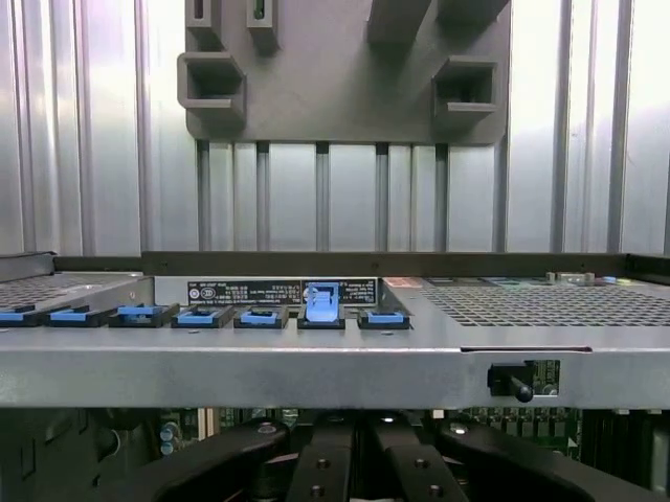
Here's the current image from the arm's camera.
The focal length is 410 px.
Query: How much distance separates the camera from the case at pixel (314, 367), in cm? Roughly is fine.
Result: Maybe 11 cm.
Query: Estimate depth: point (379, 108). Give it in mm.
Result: 267 mm.
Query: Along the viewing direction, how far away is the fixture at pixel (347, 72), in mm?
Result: It's roughly 266 mm from the lens.
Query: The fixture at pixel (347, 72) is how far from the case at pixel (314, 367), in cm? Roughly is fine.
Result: Close to 22 cm.
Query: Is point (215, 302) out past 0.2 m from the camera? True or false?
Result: True.
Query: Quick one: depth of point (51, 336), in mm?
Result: Estimated at 120 mm.
